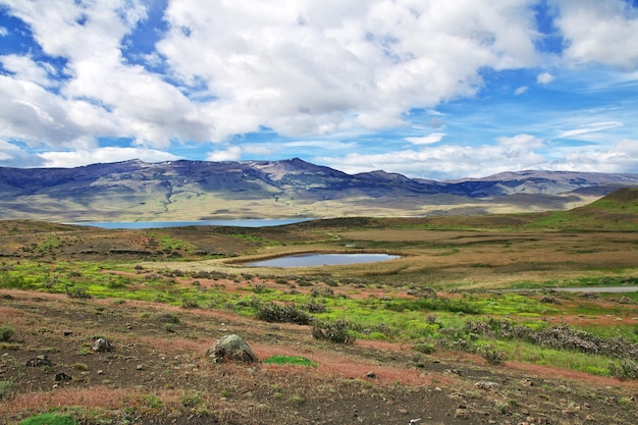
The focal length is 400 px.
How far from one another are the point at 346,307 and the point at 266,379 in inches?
863

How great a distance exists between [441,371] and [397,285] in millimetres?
37737

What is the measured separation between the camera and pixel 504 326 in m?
26.9

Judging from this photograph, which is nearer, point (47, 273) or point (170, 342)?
point (170, 342)

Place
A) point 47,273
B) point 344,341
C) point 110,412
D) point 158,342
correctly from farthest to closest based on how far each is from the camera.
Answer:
point 47,273 → point 344,341 → point 158,342 → point 110,412

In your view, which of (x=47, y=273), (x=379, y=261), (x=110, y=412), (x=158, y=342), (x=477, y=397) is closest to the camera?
(x=110, y=412)

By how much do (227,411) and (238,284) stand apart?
36541 mm

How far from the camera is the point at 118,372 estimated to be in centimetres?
1149

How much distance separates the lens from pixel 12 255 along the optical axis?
66.9 metres

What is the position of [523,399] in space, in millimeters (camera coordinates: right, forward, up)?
(6501, 12828, -5933)

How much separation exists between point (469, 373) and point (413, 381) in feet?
12.7

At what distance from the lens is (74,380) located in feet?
34.1

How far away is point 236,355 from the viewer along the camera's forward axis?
13422 millimetres

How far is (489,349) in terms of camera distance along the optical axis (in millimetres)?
20703

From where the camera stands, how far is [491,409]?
38.1 ft

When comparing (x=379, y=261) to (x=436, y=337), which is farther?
(x=379, y=261)

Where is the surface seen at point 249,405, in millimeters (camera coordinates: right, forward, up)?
(-1749, 10102, -4825)

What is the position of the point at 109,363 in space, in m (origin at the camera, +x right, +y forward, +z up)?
(-6.29, 12.11, -4.53)

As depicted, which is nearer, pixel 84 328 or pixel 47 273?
pixel 84 328

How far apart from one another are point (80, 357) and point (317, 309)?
20.3 metres

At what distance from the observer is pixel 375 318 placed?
28.5m

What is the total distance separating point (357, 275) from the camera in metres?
63.8

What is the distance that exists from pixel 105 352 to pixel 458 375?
12.5m
